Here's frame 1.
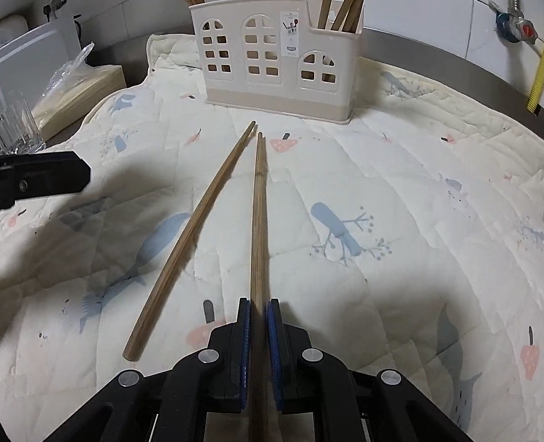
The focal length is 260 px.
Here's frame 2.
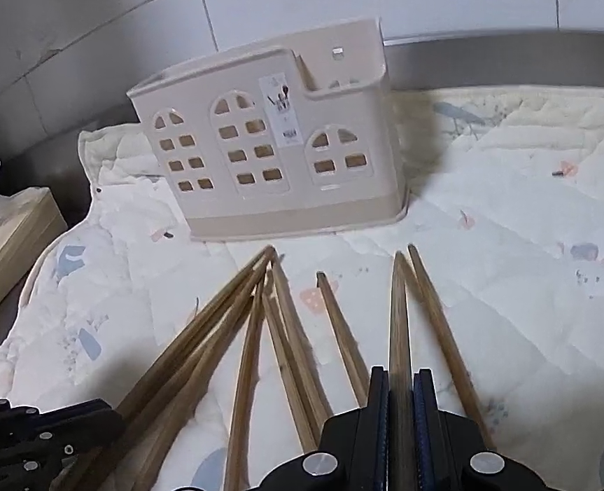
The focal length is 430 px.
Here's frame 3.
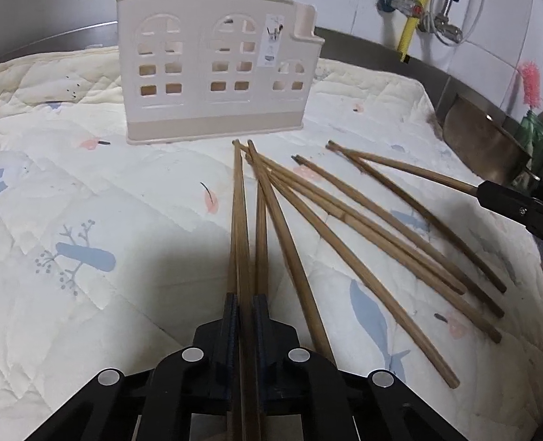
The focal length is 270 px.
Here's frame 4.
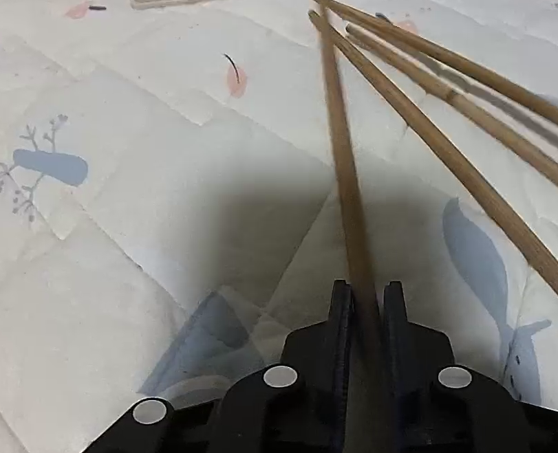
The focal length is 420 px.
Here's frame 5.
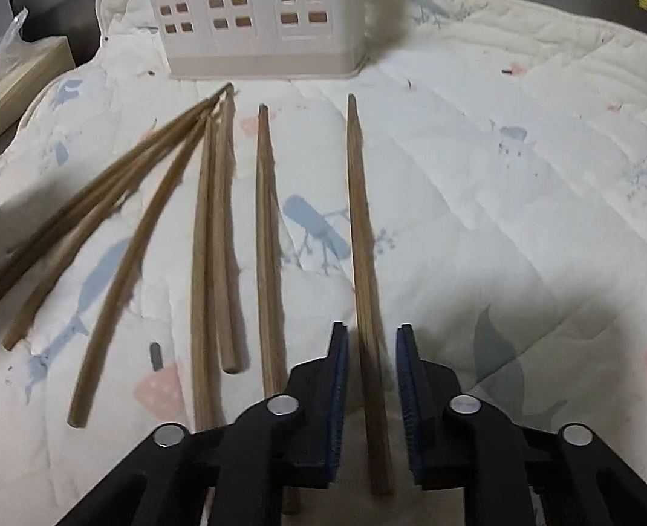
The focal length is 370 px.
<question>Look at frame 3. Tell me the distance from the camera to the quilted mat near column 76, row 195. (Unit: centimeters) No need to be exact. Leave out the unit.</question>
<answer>17</answer>
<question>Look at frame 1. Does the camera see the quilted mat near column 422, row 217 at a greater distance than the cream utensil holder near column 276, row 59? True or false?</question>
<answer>False.</answer>
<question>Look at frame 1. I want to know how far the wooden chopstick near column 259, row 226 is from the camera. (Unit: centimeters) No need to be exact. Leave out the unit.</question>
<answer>16</answer>
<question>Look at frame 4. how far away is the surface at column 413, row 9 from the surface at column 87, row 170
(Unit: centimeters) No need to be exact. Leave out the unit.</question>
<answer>20</answer>
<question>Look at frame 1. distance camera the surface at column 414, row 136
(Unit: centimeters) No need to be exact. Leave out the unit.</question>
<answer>26</answer>
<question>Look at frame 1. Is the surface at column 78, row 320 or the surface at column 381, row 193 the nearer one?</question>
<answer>surface at column 78, row 320</answer>
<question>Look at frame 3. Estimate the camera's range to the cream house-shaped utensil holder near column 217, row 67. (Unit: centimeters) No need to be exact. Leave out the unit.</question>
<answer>20</answer>
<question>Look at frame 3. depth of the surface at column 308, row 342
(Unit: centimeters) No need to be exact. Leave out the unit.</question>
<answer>13</answer>
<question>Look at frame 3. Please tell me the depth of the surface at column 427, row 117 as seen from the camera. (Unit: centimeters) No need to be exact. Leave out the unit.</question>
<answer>46</answer>
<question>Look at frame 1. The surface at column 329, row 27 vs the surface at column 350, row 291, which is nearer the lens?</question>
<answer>surface at column 350, row 291</answer>
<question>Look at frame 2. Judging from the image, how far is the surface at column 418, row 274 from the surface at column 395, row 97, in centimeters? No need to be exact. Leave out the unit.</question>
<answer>18</answer>
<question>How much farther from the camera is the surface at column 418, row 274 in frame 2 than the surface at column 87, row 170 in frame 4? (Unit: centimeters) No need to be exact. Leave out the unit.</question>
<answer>9</answer>
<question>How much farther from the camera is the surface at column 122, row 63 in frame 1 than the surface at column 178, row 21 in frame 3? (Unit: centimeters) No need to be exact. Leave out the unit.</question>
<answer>29</answer>
